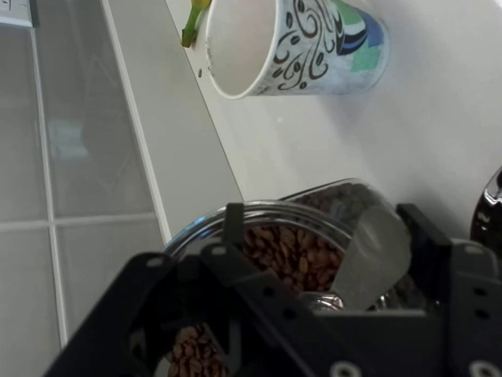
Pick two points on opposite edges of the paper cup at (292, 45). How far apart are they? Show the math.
Actual span: about 13.1 cm
Opposite edges: (205, 45), (388, 45)
Apparent span = 388 - 205 = 183 px
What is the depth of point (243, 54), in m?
0.287
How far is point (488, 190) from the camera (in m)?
0.217
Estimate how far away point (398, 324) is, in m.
0.092
